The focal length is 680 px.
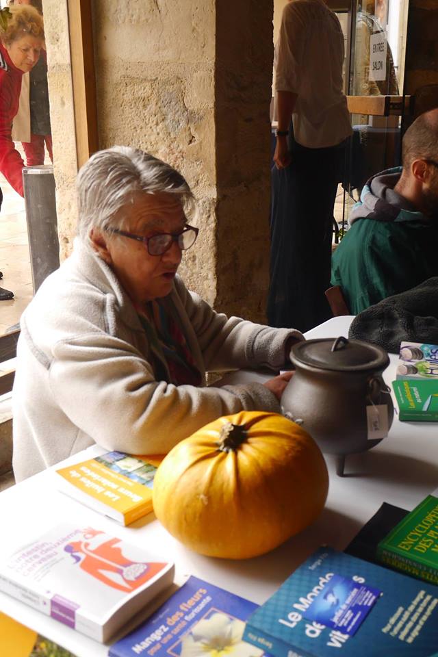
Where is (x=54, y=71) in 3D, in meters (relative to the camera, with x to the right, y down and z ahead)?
(-0.58, -0.91, 2.39)

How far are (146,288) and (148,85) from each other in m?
1.07

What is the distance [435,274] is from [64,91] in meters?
1.48

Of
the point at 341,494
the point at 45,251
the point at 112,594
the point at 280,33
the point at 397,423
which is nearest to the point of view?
the point at 112,594

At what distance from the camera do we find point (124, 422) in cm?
118

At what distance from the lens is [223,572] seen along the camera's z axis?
88 cm

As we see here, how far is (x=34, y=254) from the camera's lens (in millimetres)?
2754

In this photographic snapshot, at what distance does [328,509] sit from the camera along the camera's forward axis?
40.0 inches

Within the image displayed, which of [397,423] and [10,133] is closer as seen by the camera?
[397,423]

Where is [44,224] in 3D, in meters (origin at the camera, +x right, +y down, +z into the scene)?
(-0.70, -0.41, 2.71)

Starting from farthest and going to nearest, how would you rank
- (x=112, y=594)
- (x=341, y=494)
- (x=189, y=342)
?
(x=189, y=342) > (x=341, y=494) > (x=112, y=594)

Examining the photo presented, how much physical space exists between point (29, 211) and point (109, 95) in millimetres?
608

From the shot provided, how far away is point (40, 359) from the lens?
1336 mm

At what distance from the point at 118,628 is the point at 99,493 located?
28 centimetres

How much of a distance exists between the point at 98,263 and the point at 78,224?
0.43 ft

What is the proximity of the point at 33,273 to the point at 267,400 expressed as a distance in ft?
5.72

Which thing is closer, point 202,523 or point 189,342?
point 202,523

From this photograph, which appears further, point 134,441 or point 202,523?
point 134,441

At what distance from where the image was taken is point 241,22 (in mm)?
2215

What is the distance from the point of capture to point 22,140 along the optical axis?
254cm

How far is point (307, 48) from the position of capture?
135 inches

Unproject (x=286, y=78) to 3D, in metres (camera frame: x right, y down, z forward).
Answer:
(0.34, -1.27, 3.43)

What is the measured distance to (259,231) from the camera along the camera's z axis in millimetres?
2586
